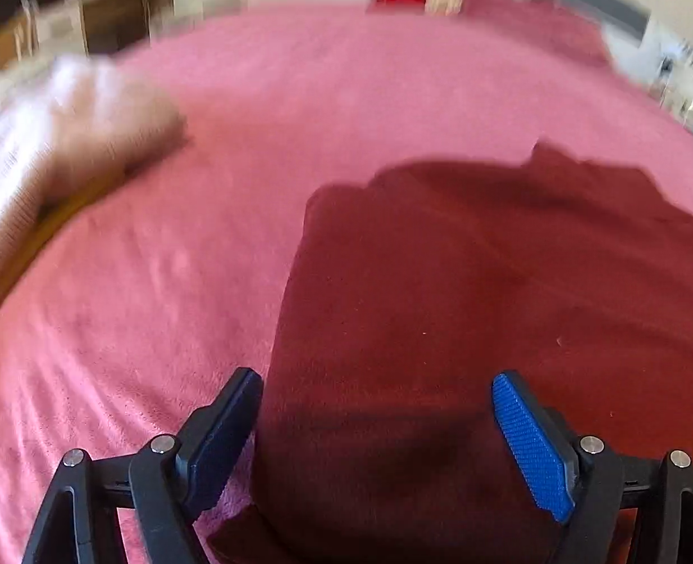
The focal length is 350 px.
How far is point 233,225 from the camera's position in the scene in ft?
0.51

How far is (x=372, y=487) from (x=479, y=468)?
3.3cm

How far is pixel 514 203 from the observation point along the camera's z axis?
16.6 centimetres

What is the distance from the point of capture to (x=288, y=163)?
0.617 feet

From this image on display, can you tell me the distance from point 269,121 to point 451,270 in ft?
0.56

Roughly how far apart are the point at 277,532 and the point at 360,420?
0.148 ft

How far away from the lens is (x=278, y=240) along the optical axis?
0.15 m

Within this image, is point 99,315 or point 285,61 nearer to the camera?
point 99,315

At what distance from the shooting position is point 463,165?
0.562ft

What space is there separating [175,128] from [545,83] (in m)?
0.49

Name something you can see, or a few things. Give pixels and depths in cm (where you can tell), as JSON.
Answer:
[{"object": "folded light pink garment", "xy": [40, 152]}, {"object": "pink bed cover", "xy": [276, 96], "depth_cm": 25.9}, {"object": "dark red garment", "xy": [518, 293], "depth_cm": 13.3}]

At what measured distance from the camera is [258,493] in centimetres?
8.9

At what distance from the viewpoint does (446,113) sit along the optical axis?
0.25m

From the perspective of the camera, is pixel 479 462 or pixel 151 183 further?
pixel 151 183

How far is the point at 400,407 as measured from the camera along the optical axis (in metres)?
0.10

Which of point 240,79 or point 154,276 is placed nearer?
point 154,276

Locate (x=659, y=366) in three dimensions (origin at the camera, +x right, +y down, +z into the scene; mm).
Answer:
(143, 40, 107)

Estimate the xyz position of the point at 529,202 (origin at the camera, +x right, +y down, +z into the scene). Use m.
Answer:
(0.099, -0.044, 0.167)
